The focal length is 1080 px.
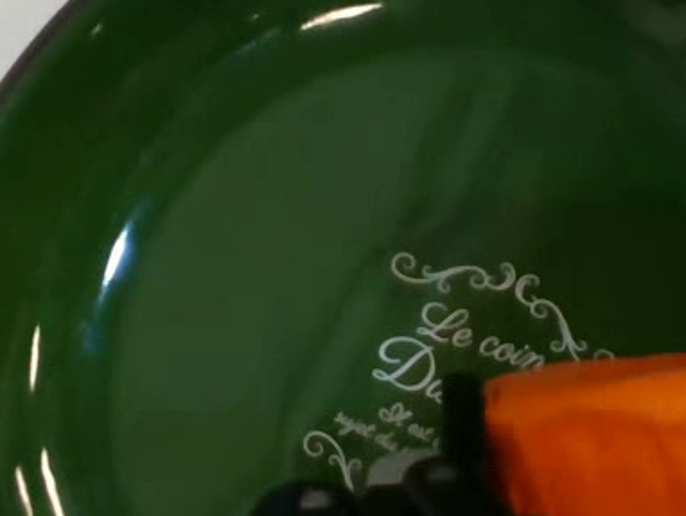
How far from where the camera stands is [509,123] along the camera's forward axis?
23.9 centimetres

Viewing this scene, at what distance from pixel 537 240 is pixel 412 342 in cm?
3.6

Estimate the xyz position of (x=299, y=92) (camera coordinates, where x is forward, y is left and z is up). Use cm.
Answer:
(25.3, 1.0, 3.8)

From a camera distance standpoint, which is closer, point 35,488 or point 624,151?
point 624,151

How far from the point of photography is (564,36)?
0.770 ft

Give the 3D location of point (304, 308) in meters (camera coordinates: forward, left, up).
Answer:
(0.248, 0.009, -0.011)

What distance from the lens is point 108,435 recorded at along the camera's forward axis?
256 mm

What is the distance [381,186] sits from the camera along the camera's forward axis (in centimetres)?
24.6

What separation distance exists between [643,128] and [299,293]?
8.5 cm

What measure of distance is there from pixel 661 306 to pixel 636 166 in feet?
0.100

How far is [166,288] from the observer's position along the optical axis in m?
0.257

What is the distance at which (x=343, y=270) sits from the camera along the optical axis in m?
0.246

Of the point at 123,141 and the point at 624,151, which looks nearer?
the point at 624,151

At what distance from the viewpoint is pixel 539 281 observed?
0.233 metres

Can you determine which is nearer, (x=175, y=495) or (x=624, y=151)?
(x=624, y=151)

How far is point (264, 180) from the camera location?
0.832 ft

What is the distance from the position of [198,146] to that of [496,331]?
82mm

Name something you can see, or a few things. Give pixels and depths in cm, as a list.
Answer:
- green plate (212,256): 25.5 cm
- orange block (652,480): 15.4 cm
